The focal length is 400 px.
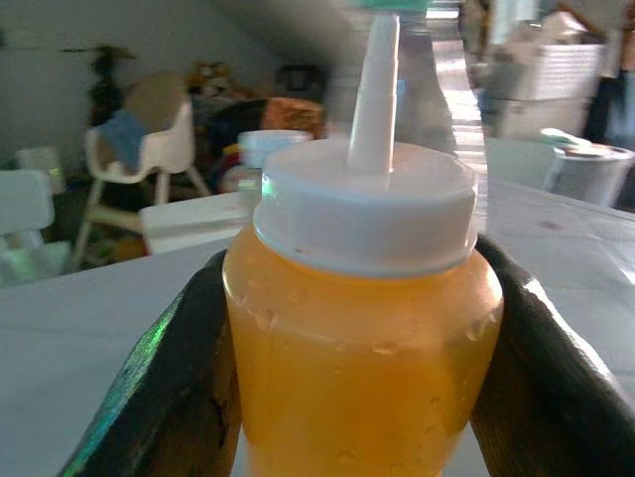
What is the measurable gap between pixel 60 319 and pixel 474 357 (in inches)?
12.61

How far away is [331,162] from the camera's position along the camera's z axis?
6.2 centimetres

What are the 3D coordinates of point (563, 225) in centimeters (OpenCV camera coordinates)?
(28.9, -0.9, 46.7)

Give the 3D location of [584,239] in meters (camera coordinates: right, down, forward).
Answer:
(0.290, 0.008, 0.430)

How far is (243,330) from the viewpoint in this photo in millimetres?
59

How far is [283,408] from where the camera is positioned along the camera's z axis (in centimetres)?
6.2

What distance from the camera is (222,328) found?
2.37 inches

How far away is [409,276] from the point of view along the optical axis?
0.188 feet

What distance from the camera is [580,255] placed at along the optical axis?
397 millimetres

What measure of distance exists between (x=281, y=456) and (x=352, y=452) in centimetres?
1.4

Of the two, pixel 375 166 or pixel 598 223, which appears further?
pixel 598 223

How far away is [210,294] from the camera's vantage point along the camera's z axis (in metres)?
0.065

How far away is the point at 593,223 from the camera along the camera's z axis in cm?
47.2

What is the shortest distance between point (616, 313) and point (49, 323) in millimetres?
426

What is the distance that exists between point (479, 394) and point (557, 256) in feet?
1.272

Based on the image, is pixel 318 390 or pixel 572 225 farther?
pixel 572 225

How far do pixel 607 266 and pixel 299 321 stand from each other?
0.426 metres

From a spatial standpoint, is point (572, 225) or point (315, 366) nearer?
point (315, 366)

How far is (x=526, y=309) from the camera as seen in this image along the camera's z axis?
0.062 metres

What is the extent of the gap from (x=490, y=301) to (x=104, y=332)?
0.287 m

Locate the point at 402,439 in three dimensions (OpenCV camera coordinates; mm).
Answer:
(13, 32, 61)
